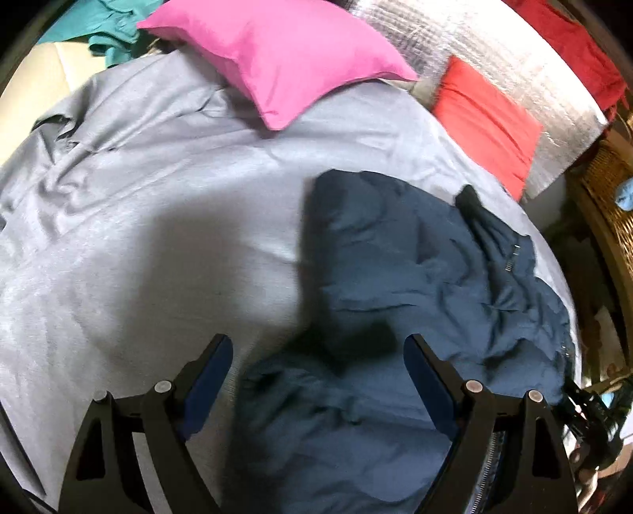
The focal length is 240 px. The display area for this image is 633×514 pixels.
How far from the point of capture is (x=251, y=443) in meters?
0.107

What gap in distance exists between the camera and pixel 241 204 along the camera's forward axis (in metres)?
0.193

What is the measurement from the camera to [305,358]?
0.142m

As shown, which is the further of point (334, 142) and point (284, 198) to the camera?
point (334, 142)

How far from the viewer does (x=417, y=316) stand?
0.149 meters

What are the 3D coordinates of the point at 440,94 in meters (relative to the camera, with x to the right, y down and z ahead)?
(0.352, -0.500, 0.480)

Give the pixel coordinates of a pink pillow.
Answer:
(276,55)

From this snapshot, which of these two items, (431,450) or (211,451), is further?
(431,450)

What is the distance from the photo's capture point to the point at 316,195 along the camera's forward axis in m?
0.208

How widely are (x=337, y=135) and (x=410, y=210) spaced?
0.168 metres

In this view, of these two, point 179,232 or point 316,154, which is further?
point 316,154

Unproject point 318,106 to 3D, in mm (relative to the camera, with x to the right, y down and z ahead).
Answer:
(4, -251, 308)

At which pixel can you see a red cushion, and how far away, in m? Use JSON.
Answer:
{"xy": [486, 122], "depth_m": 0.460}

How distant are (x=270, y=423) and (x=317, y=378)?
0.039 metres

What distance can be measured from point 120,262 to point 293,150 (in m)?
0.202

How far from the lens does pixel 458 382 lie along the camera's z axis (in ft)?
0.235

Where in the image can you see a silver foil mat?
(454, 43)

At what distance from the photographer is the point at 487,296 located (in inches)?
6.89

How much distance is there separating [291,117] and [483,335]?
0.898 ft

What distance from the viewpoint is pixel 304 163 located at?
0.243 m
